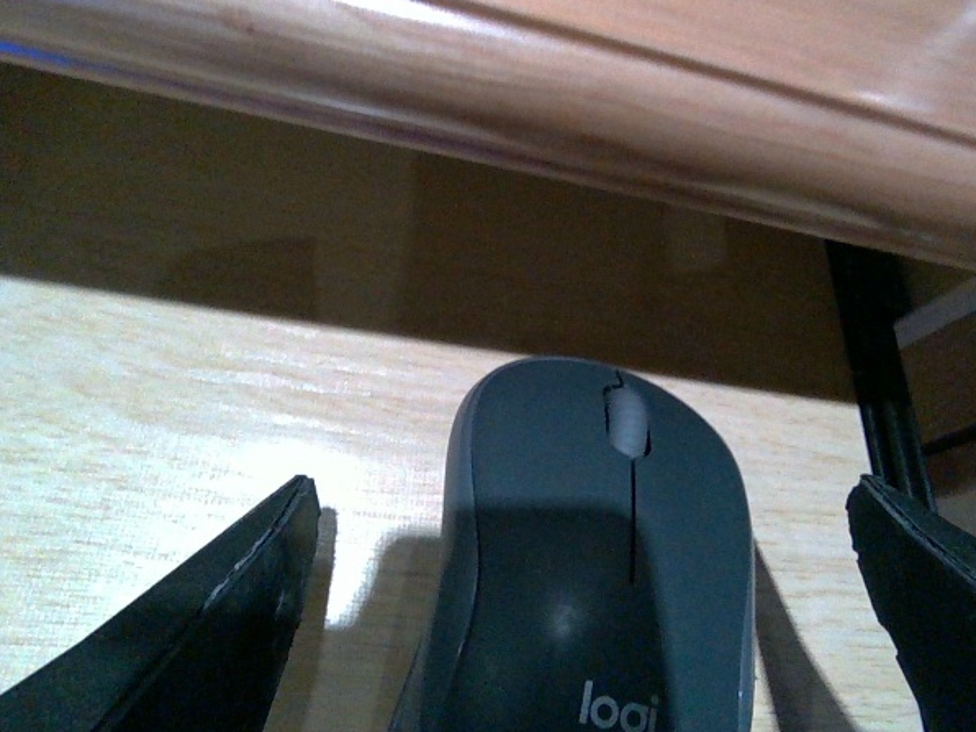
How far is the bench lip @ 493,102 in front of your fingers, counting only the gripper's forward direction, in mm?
12 mm
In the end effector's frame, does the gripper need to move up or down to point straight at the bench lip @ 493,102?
up
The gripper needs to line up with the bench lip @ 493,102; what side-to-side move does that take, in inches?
0.5 in to the left
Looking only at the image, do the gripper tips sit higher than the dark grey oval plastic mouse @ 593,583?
yes
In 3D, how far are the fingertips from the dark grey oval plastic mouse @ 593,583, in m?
0.012 m
